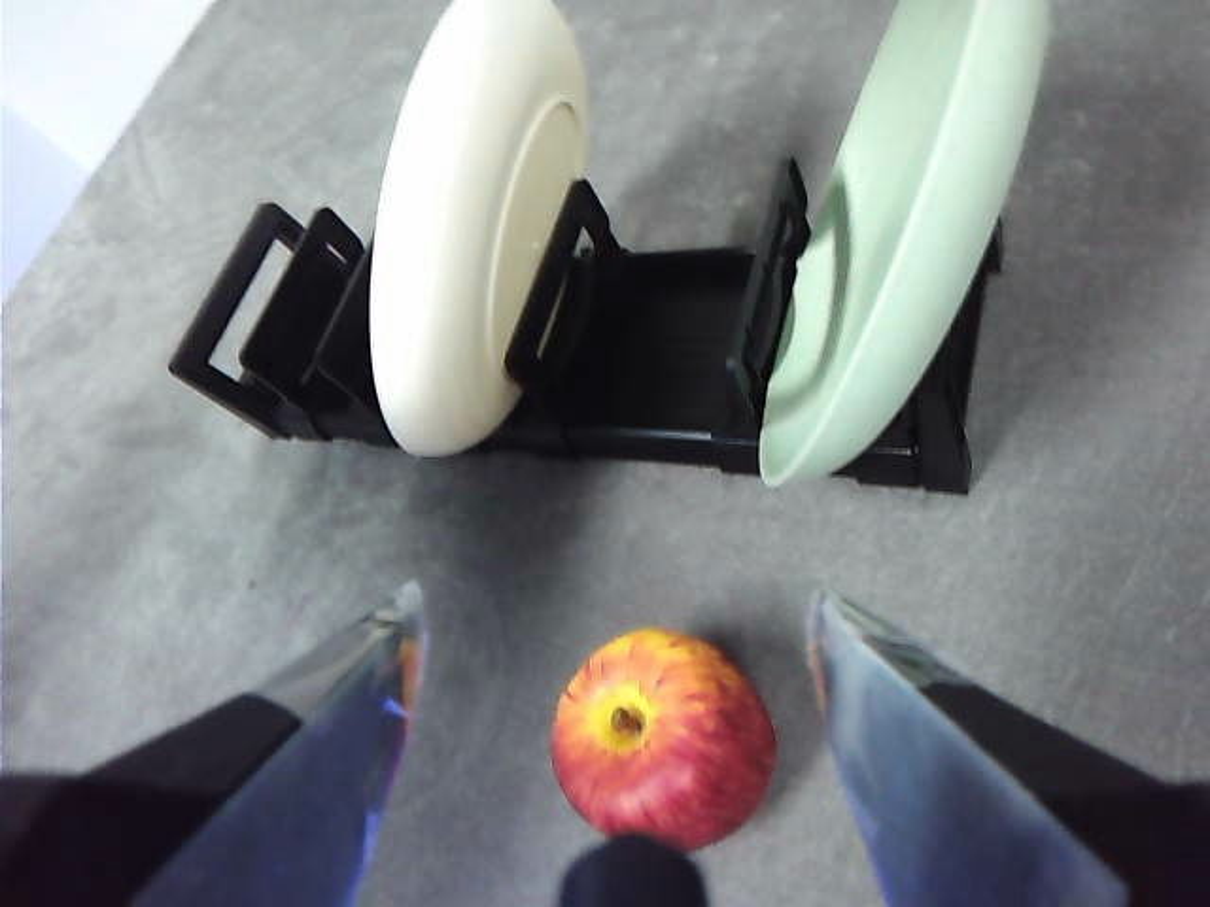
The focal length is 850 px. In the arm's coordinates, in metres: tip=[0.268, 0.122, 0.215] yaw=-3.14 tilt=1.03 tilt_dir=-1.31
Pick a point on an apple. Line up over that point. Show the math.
Apple: pixel (662, 734)
Where the gripper would land: (847, 851)
Error right in the picture ≈ -0.044 m
Error up in the picture ≈ 0.026 m
Picture right, in the arm's axes = (cos(yaw), sin(yaw)) = (cos(-3.14), sin(-3.14)) = (-1.000, -0.002)
Picture up, in the arm's axes = (-sin(yaw), cos(yaw)) = (0.002, -1.000)
Move = error right × picture right + error up × picture up = -0.044 × (-1.000, -0.002) + 0.026 × (0.002, -1.000) = (0.044, -0.026) m
New position = tip + move = (0.268, 0.122) + (0.044, -0.026) = (0.312, 0.096) m
Distance to move = √(0.044² + (-0.026)²) = 0.051 m
Lined up before the move (within 0.02 m)? 0.051 ≥ 0.02, so no
